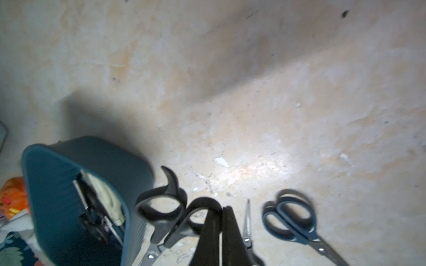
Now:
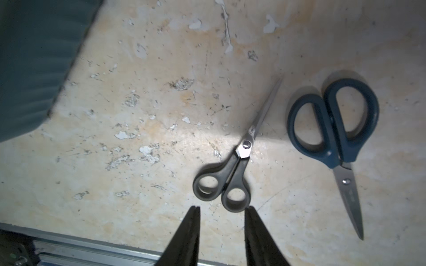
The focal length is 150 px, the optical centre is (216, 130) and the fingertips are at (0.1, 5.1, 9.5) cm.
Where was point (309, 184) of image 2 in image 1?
[300, 253]
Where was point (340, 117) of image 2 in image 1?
[291, 218]
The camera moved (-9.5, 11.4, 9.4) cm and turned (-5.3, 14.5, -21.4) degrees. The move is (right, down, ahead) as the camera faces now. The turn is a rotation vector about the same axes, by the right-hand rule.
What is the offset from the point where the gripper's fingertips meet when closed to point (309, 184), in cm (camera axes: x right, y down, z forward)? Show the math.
Same point in image 1: (300, 253)
Lens distortion: small
Corrected for the turn = (300, 253) rotated by (5.3, -14.5, 21.4) degrees = (212, 237)
Parallax in x = 212 - 309 = -97 px
Pixels from centre = 212 - 216 = -4 px
Depth = (focal length * move right - pixels from centre * move ahead) / parallax = (150 * (-9.5) - (-4) * 9.4) / (-97) = (-1425 - (-37.6)) / (-97) = -1387.4 / (-97) = 14.3 cm
Right of the camera ~ 8.9 cm
Down from the camera ~ 4.8 cm
From the fingertips = (right, down, depth) - fingertips = (8.9, 4.8, 14.3) - (0.1, 5.1, 9.5) = (8.8, -0.3, 4.8) cm
Between the fingers? no
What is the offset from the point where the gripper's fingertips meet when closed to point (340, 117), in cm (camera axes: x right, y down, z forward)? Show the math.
Same point in image 1: (291, 218)
Lens distortion: small
Corrected for the turn = (291, 218) rotated by (5.3, -14.5, 21.4) degrees = (217, 208)
Parallax in x = 217 - 340 = -123 px
Pixels from centre = 217 - 216 = 1 px
Depth = (focal length * move right - pixels from centre * move ahead) / parallax = (150 * (-9.5) - 1 * 9.4) / (-123) = (-1425 - 9.4) / (-123) = -1434.4 / (-123) = 11.7 cm
Right of the camera = (x - centre x) * depth / focal length = (340 - 216) * 11.7 / 150 = 9.7 cm
Down from the camera = (y - centre y) * depth / focal length = (117 - 130) * 11.7 / 150 = -1.0 cm
From the fingertips = (right, down, depth) - fingertips = (9.7, -1.0, 11.7) - (0.1, 5.1, 9.5) = (9.6, -6.1, 2.2) cm
Between the fingers? no
